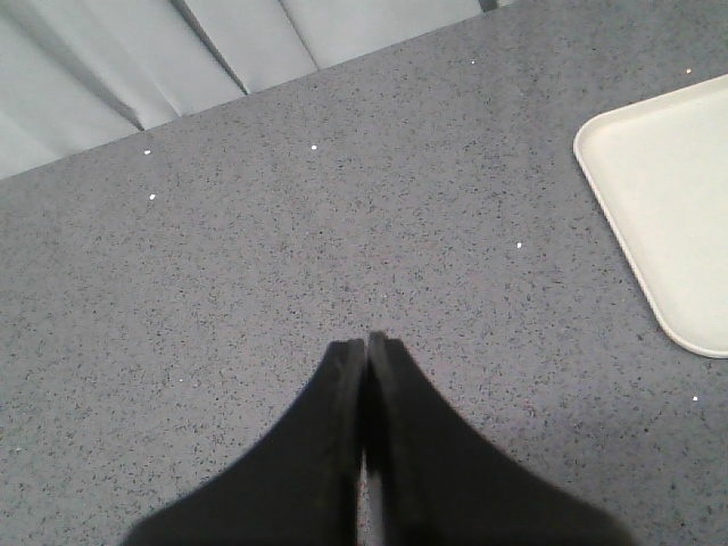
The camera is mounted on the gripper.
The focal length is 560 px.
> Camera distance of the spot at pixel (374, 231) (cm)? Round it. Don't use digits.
forty-nine centimetres
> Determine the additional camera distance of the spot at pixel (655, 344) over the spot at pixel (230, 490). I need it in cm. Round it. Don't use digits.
thirty centimetres
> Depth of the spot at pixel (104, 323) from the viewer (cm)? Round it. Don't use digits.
fifty-three centimetres
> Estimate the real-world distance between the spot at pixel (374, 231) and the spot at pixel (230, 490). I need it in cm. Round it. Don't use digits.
forty-three centimetres
